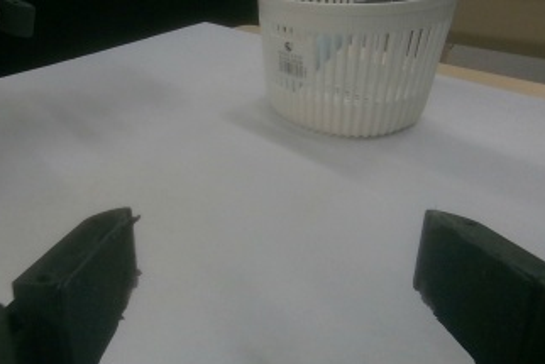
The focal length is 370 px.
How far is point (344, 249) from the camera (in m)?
0.211
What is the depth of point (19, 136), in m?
0.349
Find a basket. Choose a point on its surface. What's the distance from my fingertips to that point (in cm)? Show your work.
Where the fingertips would meet: pixel (270, 224), depth ≈ 11.2 cm
Basket: pixel (352, 70), depth ≈ 26.9 cm
Ahead = object depth - fingertip depth = 26.9 - 11.2 = 15.7 cm
Right of the fingertips ≈ 7.3 cm
Down from the fingertips ≈ -10.4 cm
Straight-line distance = √(ahead² + right² + down²) = √(15.7² + 7.3² + (-10.4)²) = 20.2 cm
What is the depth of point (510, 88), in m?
0.372
